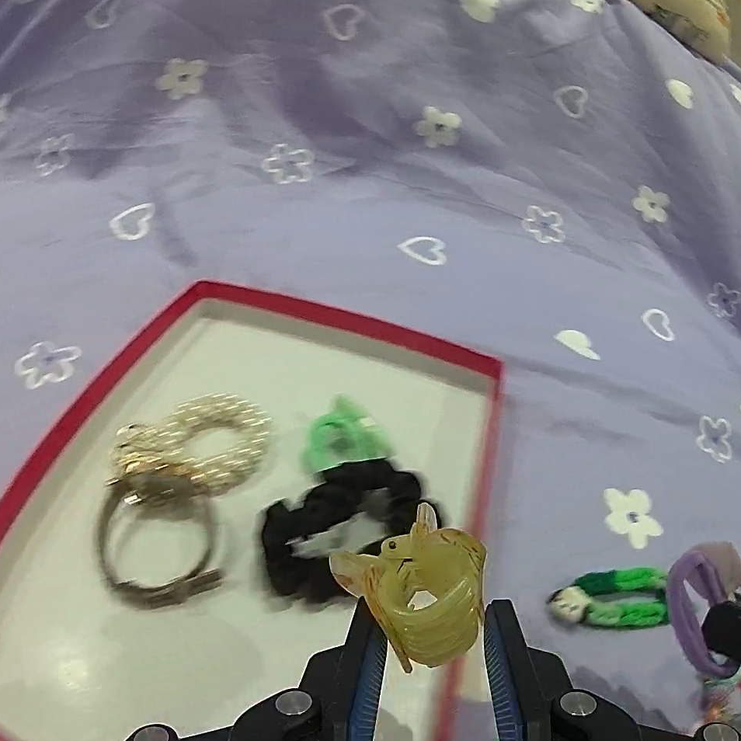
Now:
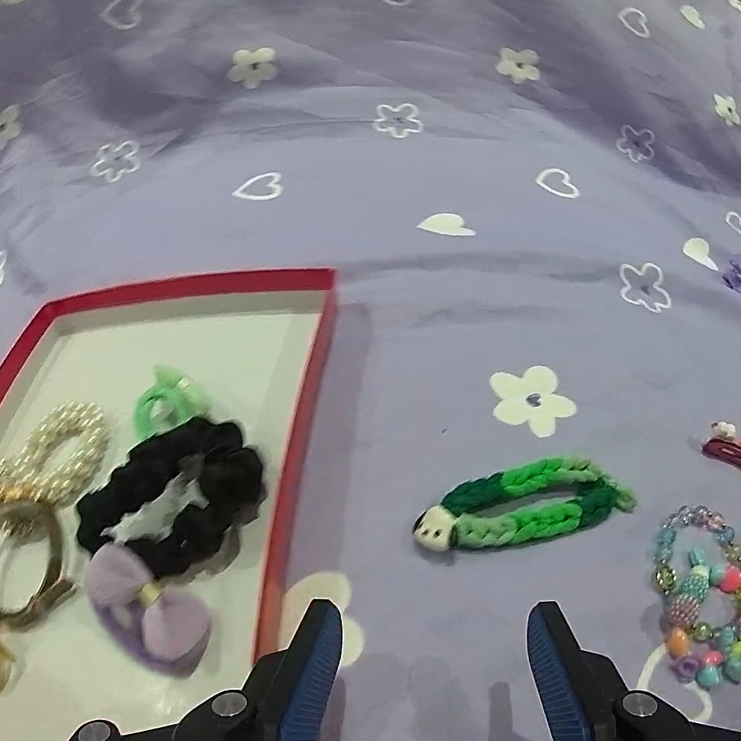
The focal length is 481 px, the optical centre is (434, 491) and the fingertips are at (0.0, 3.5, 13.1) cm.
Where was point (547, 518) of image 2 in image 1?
[641, 612]
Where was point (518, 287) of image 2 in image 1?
[627, 417]
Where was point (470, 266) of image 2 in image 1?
[593, 387]
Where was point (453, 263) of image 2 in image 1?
[581, 381]
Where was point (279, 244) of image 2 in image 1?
[441, 314]
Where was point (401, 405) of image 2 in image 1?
[541, 497]
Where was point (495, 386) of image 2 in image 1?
[608, 499]
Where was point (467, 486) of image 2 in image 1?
[592, 576]
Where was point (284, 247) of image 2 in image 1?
[446, 319]
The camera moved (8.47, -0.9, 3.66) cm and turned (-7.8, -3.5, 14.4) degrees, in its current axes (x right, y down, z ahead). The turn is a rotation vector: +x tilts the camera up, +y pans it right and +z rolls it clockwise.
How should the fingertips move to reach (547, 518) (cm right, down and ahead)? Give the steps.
Same point in image 1: (641, 612)
Lens distortion: too large to triangulate
Depth ≈ 18.7 cm
Right of the camera = (x - centre x) · depth / focal length = (547 - 434) · 18.7 / 481 = 4.4 cm
Down from the camera = (y - centre y) · depth / focal length = (518 - 491) · 18.7 / 481 = 1.0 cm
Offset = (right, down, depth) - fingertips = (4.4, 1.0, 18.7) - (0.0, 3.5, 13.1) = (4.4, -2.5, 5.6) cm
Is that point where the fingertips would close? no
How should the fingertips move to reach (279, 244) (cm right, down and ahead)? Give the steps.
Same point in image 1: (441, 314)
Lens distortion: too large to triangulate
Depth ≈ 26.4 cm
Right of the camera ≈ -9.8 cm
Down from the camera ≈ -15.7 cm
Offset = (right, down, depth) - fingertips = (-9.8, -15.7, 26.4) - (0.0, 3.5, 13.1) = (-9.8, -19.2, 13.3) cm
Is that point where the fingertips would close? no
